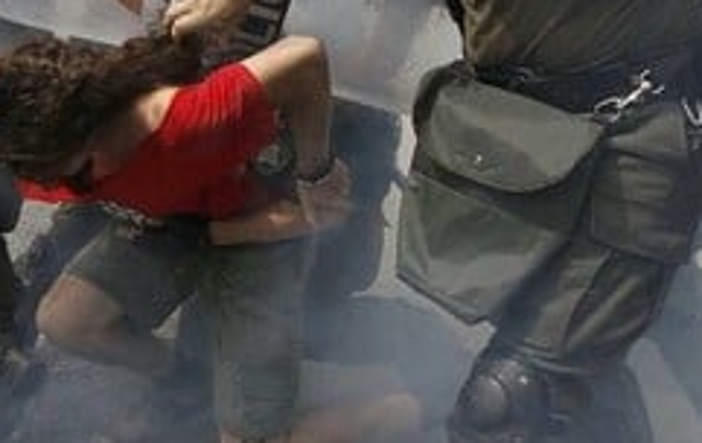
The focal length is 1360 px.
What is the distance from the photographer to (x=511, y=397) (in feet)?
6.51

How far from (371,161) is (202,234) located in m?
0.73

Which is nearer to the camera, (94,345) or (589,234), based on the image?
(589,234)

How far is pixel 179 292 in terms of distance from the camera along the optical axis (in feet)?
9.36

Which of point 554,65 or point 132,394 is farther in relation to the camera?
point 132,394

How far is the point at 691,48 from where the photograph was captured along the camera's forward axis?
2.10 m

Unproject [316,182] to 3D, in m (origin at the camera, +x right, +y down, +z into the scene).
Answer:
(-0.07, -0.08, 2.66)

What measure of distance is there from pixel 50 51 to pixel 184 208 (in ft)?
1.57

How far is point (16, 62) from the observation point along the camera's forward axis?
7.18 feet

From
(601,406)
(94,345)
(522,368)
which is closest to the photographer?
(522,368)

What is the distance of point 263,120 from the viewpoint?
2.41 m

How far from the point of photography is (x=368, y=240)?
10.7 ft

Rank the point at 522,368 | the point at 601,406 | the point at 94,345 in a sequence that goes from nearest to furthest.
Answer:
1. the point at 522,368
2. the point at 601,406
3. the point at 94,345

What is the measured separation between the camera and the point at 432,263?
82.8 inches

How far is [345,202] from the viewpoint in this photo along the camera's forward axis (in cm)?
306

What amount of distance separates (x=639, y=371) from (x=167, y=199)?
1.45 meters

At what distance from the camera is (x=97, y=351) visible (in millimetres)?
2846

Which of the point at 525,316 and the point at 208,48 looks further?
the point at 208,48

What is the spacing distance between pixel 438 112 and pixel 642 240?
14.9 inches

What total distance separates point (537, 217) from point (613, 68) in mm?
256

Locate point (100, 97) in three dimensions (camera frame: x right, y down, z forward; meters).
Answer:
(-0.42, -0.20, 2.24)

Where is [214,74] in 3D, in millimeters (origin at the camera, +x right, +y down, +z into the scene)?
(-247, -266, 2446)

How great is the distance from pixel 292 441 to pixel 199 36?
852 mm
